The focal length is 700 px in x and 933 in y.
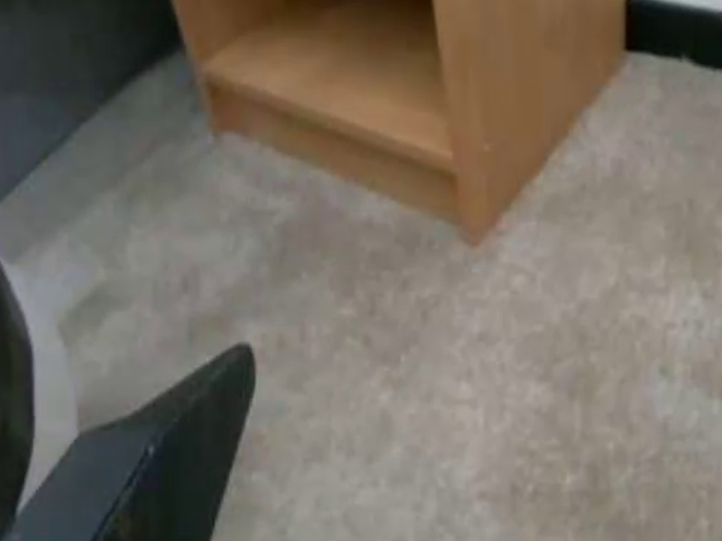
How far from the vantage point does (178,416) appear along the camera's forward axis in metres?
0.108

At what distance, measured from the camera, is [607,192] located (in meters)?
0.634

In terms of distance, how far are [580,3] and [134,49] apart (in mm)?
633

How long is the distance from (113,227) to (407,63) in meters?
0.339

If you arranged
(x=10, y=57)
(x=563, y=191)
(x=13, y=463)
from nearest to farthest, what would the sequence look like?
1. (x=13, y=463)
2. (x=563, y=191)
3. (x=10, y=57)

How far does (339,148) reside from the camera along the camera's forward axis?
0.740 metres

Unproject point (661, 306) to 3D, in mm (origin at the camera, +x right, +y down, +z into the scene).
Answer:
(238, 22, 530)

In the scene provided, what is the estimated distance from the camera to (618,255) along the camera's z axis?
0.579 m

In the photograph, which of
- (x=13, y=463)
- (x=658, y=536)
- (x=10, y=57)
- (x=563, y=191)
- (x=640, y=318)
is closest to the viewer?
(x=13, y=463)

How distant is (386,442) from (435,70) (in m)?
0.319

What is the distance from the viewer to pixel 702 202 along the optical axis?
0.593m

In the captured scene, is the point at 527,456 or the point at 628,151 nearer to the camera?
the point at 527,456

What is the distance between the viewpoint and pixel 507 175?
648 mm

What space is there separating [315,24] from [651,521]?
23.26 inches

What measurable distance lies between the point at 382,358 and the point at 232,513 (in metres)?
0.143

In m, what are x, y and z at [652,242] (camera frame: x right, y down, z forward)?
(0.252, -0.018, 0.578)

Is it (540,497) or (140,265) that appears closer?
(540,497)

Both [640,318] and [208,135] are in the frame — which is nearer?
[640,318]

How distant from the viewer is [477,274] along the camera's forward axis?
0.608 m

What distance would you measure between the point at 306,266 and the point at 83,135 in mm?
424

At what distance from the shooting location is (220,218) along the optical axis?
2.488 ft

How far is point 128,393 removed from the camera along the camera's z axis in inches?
24.64

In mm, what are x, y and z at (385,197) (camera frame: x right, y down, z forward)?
(26, -55, 712)
